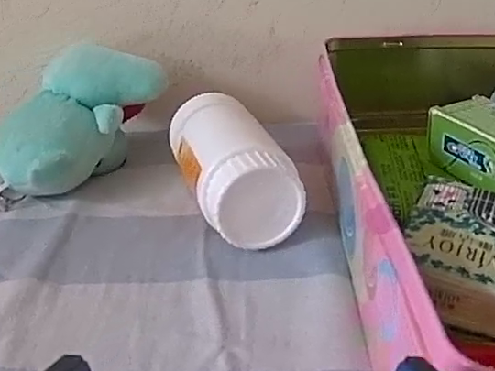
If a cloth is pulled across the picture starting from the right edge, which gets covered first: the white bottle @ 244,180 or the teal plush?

the white bottle

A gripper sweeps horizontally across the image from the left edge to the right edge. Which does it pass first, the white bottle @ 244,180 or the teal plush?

the teal plush

